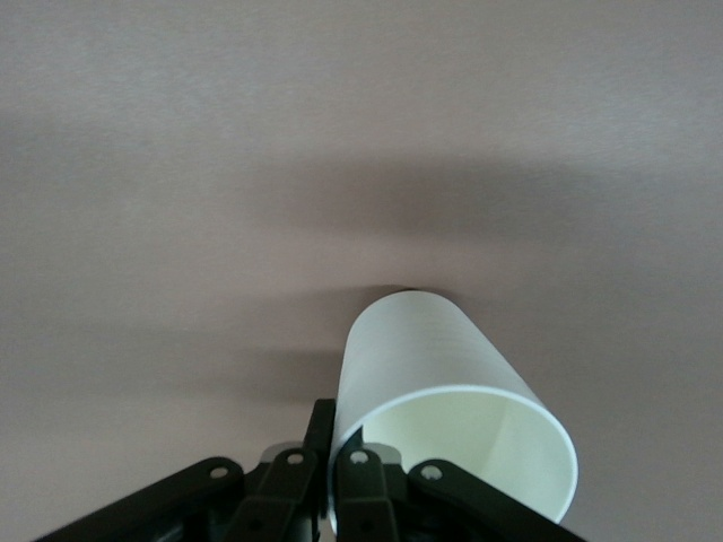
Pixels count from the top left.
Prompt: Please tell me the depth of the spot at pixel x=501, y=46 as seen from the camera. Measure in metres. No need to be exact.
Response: 0.17 m

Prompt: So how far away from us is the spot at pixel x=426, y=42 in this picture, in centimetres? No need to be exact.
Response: 17 cm

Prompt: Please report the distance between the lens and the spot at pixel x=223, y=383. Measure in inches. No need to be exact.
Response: 8 in

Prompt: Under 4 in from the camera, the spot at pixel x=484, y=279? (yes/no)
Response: No

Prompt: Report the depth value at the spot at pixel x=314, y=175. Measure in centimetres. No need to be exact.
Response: 18 cm

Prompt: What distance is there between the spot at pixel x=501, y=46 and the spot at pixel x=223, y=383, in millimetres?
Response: 189 mm

